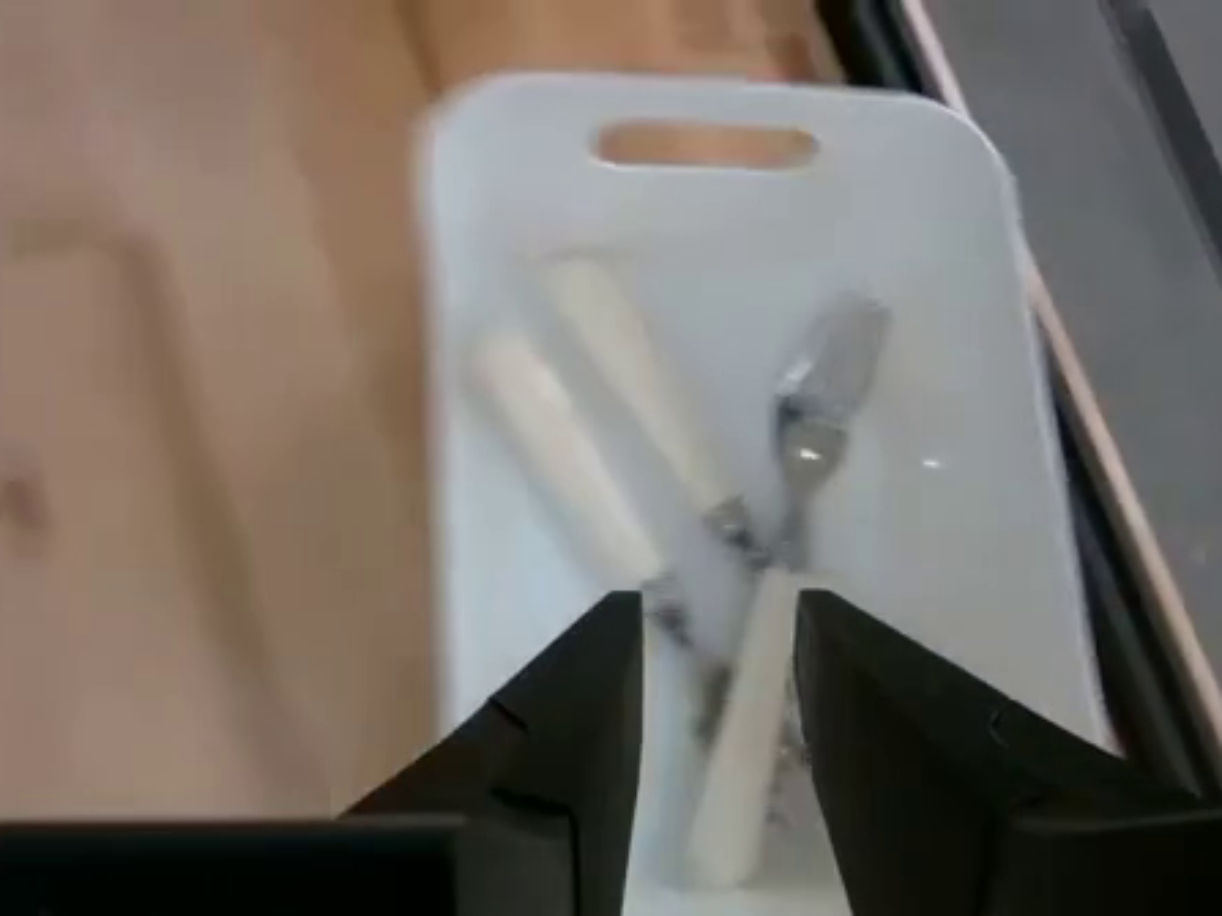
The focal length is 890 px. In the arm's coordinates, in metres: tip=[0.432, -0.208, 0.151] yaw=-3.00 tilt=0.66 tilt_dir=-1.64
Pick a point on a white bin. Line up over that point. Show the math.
White bin: pixel (1001, 493)
Spot straight below the gripper: (610, 693)
Offset right in the picture ≈ 0.086 m
Offset up in the picture ≈ 0.044 m
Picture right, in the arm's axes = (cos(yaw), sin(yaw)) = (cos(-3.00), sin(-3.00)) = (-0.990, -0.141)
Picture up, in the arm's axes = (-sin(yaw), cos(yaw)) = (0.141, -0.990)
Move = offset right * picture right + offset up * picture up = 0.086 * (-0.990, -0.141) + 0.044 * (0.141, -0.990) = (-0.079, -0.056) m
Goal = tip + move = (0.432, -0.208) + (-0.079, -0.056) = (0.353, -0.264) m
Length of the move = sqrt((-0.079)^2 + (-0.056)^2) = 0.097 m
Lined up to begin with (within 0.02 m)? 0.097 >= 0.02, so no
